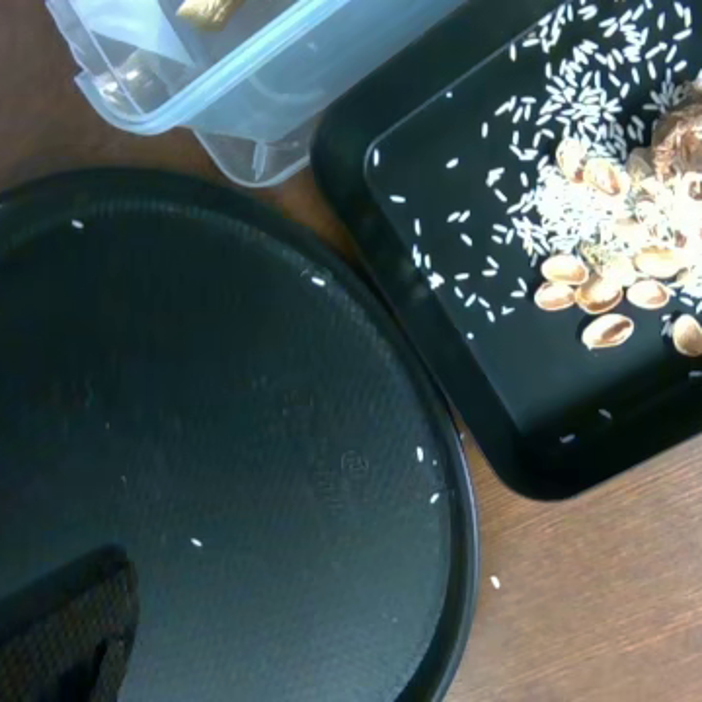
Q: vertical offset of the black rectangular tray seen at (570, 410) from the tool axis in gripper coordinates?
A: Down: 7.6 centimeters
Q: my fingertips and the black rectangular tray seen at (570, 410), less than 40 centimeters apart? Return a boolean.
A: True
